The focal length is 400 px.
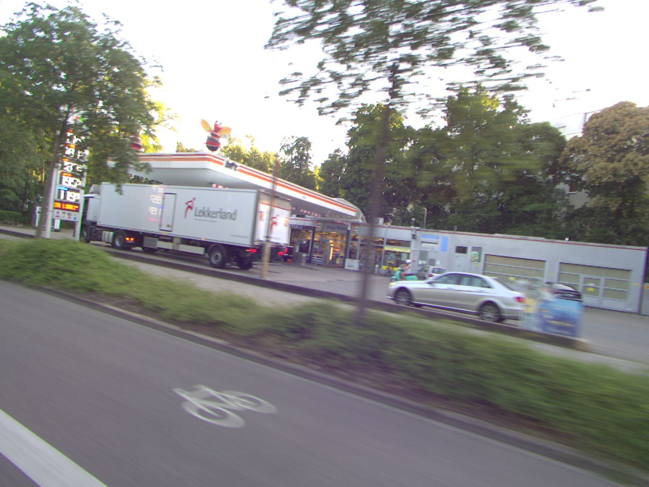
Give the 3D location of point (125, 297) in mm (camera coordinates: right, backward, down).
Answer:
(-4026, -7989, 1044)

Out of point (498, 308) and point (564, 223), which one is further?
point (564, 223)

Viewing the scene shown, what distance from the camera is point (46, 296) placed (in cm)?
780

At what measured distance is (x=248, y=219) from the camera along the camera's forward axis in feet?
60.0

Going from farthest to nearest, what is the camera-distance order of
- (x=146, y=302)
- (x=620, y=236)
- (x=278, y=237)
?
1. (x=620, y=236)
2. (x=278, y=237)
3. (x=146, y=302)

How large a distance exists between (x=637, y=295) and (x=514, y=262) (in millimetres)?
7316

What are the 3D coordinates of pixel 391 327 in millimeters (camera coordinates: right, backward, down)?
(922, -5539, 1124)

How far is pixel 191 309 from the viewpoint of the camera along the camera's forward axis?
6786 mm

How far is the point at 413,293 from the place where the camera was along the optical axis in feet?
45.6

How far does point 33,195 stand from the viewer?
49.3m

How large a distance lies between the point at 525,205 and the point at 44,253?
48.9m

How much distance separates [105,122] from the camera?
10.5 meters

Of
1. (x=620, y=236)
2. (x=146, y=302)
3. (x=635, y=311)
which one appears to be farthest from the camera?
(x=620, y=236)

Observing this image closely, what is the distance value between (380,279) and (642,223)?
27.8 meters

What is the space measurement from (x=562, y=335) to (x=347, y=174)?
45.5m

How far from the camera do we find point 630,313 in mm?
25796

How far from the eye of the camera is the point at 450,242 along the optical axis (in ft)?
105

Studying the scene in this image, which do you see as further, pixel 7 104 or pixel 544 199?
pixel 544 199

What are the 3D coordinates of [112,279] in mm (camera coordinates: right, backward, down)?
(-4692, -8724, 772)

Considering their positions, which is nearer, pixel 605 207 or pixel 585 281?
pixel 585 281

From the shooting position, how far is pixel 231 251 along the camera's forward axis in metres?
19.2

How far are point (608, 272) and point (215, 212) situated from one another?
25.5 metres

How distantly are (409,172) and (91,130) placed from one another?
8.07 metres
